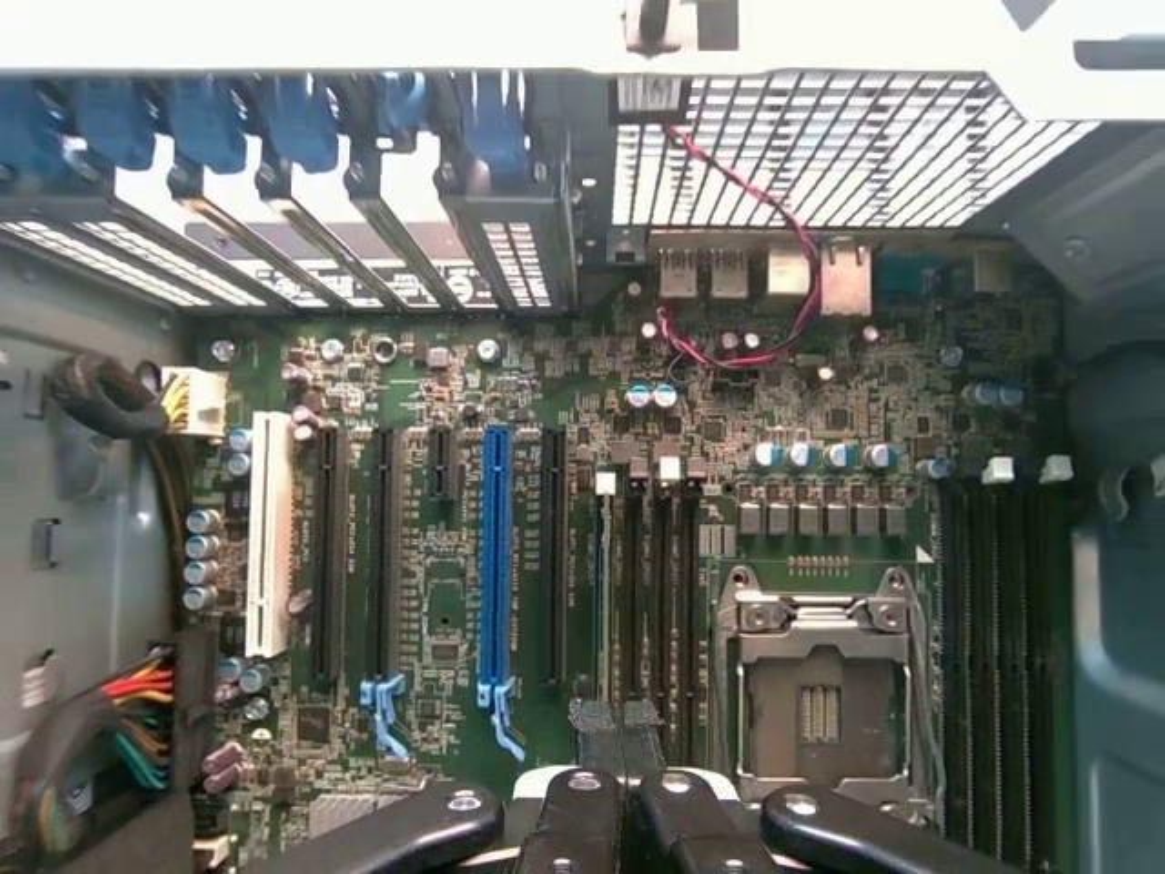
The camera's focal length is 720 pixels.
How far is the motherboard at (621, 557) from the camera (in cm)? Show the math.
Real size ~ 31.2 cm
Endpoints: (191, 559), (1045, 557)
Size in pixels = sqrt((1045 - 191)**2 + (559 - 557)**2) = 854 px
Depth = focal length * real size / size in pixels = 720 * 31.2 / 854 = 26.3 cm
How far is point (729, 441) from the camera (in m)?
0.27
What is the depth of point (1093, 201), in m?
0.19
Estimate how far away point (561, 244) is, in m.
0.19
